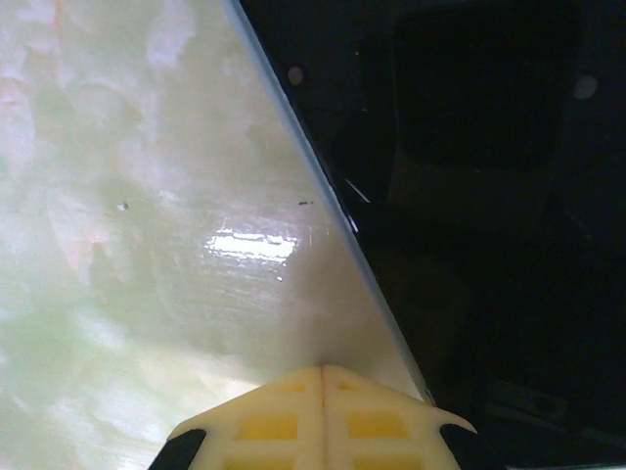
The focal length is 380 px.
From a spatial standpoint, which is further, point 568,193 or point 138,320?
point 138,320

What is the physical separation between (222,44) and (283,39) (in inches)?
0.46

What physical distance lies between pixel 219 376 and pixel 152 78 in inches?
2.91

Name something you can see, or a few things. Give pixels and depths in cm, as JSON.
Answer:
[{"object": "glossy black phone", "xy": [489, 195], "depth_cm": 6.9}]

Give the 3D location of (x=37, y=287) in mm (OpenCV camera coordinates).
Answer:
(-77, 14, 104)

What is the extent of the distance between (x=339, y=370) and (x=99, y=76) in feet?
0.265

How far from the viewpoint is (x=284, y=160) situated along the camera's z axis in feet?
0.247

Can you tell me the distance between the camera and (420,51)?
63 mm

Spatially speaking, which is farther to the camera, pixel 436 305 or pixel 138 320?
pixel 138 320

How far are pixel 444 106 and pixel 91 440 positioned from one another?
0.146 metres

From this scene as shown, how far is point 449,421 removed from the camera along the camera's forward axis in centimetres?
6.4

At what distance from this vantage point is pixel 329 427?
6.3 centimetres

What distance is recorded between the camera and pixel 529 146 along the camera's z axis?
0.210 feet

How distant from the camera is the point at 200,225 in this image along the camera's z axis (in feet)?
0.279

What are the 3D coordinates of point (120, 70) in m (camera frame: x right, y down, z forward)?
(-0.039, -0.033, 0.075)

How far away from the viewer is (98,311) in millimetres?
102

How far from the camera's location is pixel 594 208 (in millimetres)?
65
